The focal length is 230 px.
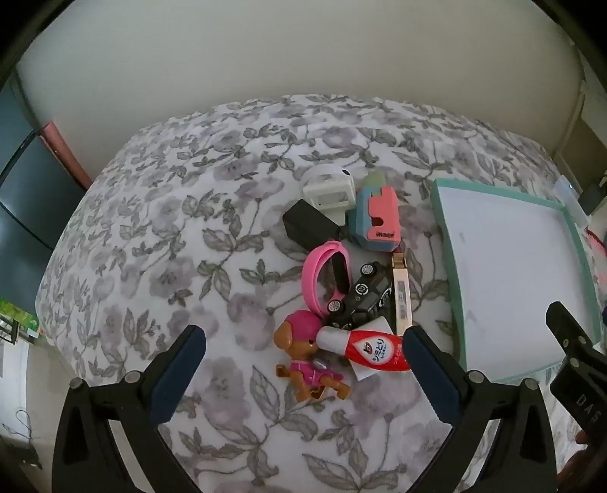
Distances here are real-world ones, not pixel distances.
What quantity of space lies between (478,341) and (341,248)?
0.167 meters

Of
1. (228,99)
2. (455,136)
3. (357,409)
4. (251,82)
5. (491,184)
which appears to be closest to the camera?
(357,409)

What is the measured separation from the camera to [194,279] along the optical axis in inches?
9.80

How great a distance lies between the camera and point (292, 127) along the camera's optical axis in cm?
36.6

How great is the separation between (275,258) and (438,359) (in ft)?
0.646

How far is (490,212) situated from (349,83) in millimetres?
401

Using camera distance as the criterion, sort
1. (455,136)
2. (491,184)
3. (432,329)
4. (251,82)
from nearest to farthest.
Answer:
(432,329) → (491,184) → (455,136) → (251,82)

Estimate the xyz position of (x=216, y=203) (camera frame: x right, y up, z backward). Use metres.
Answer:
(-0.118, 0.079, -0.300)

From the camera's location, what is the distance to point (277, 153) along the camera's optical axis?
0.330 metres

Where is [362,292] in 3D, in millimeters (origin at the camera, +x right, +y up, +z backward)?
(48, -26, -184)

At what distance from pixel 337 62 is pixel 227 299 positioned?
1.691 feet

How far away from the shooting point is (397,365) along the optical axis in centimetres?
14.2

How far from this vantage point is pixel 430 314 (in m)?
0.195

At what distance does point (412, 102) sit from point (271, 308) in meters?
0.496

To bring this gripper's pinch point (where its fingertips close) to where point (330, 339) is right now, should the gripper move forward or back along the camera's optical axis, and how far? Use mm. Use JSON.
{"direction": "forward", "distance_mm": 29}

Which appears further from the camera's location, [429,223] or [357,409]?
[429,223]

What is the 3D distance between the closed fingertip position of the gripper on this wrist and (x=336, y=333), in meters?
0.043

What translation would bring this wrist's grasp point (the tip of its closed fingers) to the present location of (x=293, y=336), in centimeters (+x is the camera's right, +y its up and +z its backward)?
(-0.6, -2.4, -4.4)

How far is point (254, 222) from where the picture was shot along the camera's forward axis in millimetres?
274

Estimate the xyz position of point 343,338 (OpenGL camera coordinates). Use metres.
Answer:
(0.029, -0.055, -0.158)

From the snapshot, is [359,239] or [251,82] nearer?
[359,239]

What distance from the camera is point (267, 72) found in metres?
0.416

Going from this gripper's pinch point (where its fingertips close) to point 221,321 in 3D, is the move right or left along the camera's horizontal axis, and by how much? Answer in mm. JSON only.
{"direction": "left", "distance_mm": 82}

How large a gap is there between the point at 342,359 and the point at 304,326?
0.166 ft

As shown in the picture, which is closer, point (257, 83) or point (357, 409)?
point (357, 409)

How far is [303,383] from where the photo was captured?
16.4 cm

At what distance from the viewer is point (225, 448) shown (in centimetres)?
15.8
